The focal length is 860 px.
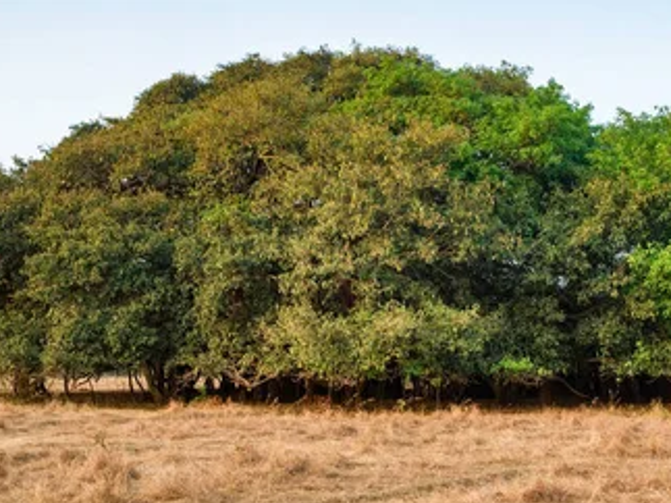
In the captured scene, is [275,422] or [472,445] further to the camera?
[275,422]

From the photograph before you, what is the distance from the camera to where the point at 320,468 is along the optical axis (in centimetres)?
1243

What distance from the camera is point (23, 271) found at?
1068 inches

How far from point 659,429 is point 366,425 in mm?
6163

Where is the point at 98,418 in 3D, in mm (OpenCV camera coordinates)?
(-5849, 4158, 21943)

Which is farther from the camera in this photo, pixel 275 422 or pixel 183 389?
pixel 183 389

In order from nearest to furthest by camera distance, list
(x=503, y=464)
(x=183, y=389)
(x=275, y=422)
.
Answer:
(x=503, y=464), (x=275, y=422), (x=183, y=389)

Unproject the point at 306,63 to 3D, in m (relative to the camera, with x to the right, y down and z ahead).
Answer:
(-1.12, -7.45, 34.44)

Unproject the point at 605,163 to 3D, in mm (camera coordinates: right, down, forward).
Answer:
(8291, -2718, 25885)

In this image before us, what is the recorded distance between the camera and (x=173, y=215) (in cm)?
2680

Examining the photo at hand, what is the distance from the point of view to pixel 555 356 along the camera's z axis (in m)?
23.5

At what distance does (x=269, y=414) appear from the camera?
22808 millimetres

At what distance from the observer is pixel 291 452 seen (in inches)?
528

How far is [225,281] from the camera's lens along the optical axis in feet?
78.7

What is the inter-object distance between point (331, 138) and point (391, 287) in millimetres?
5533

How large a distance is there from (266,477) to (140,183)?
1963 centimetres

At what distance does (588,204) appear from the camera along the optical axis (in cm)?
2490

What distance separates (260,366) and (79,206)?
26.5 ft

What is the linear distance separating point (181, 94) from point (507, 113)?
587 inches

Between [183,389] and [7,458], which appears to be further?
[183,389]

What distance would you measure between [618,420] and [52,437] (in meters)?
12.1

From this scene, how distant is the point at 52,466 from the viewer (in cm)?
1294

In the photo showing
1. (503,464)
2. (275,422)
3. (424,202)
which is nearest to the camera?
(503,464)
